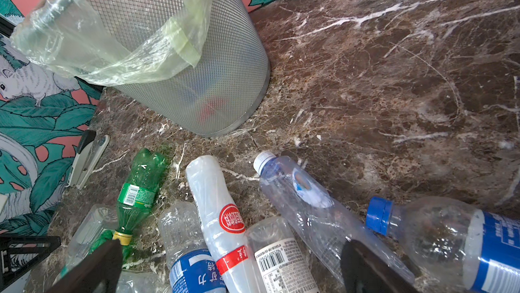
Tell the distance of the fingers tips to the white bottle near <288, 281>. I need it in centimeters. -> 15.7 cm
In the approach direction, what's the distance between the fingertips and the labelled bottle near <482, 251>, in centimeters? -> 3.6 cm
The gripper must shift which way to line up with the labelled bottle near <482, 251>, left or right? -> Right
Move the jaws to point at the blue label near <194, 275>: how far each way, in centimeters? -> Left 4.0 cm and down 17.7 cm
Give the along-axis distance from the fingertip plane to the blue label near <194, 275>. I need it in centimeters. -> 9.8 cm
